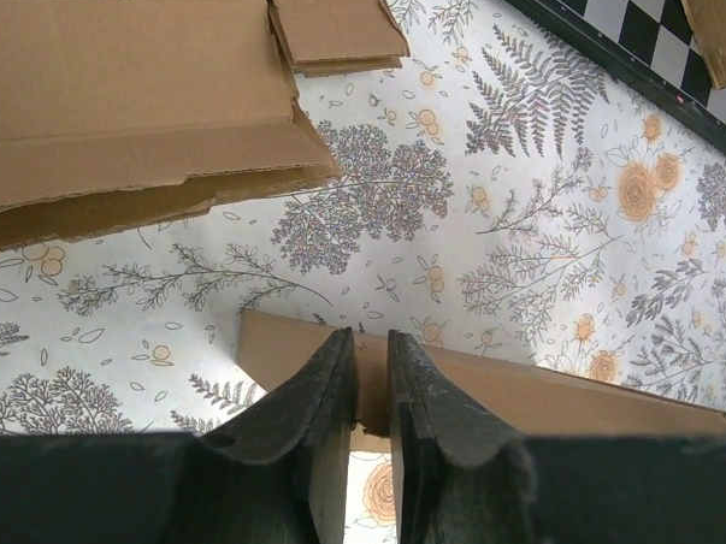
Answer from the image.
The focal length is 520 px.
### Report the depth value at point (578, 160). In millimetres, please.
372 mm

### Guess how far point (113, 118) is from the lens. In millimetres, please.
222 mm

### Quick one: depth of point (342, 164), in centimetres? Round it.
30 cm

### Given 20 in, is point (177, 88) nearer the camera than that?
yes

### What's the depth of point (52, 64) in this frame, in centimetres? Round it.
22 cm

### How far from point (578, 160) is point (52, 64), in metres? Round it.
0.32 m

